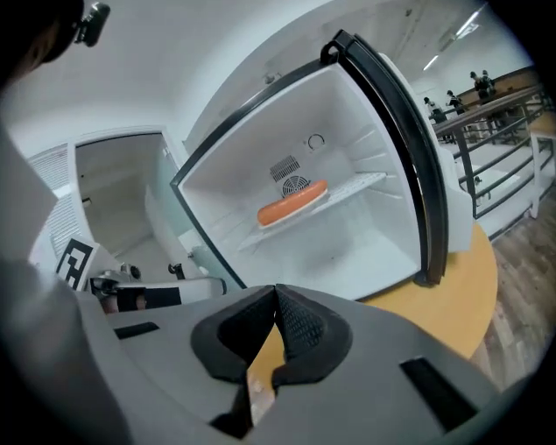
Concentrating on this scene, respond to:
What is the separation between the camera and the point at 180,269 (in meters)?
1.635

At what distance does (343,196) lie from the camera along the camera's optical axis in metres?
0.216

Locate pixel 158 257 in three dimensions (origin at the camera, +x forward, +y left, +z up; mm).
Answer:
(1721, 1993, -587)

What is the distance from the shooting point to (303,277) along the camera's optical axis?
0.407m

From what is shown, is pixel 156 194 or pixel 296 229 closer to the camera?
pixel 296 229

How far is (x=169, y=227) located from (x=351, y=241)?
6.440 feet

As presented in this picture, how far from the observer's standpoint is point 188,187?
0.254 meters

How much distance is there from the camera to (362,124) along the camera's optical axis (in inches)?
6.55

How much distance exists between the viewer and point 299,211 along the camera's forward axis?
0.852 ft

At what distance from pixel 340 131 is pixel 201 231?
1.308 ft

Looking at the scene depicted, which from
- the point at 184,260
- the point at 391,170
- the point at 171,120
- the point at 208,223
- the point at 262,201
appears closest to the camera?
the point at 391,170

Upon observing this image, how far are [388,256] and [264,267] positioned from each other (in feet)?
1.100

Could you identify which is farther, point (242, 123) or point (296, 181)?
point (296, 181)

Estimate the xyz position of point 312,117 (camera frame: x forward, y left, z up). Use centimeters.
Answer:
(25.4, -8.0, 24.3)

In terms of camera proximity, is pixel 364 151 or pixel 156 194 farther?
pixel 156 194

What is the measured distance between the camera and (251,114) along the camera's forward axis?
0.556 ft

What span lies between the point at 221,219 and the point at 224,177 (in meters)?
0.113

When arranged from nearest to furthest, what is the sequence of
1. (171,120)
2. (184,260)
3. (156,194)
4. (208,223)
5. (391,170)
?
(391,170) → (208,223) → (171,120) → (156,194) → (184,260)

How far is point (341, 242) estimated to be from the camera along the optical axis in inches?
16.36

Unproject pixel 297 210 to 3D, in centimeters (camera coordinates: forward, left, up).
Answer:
(26.2, -3.8, 2.4)

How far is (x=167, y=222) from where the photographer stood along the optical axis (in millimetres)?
1426

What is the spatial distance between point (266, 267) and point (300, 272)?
5.01 inches

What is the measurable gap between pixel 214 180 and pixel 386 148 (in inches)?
14.03
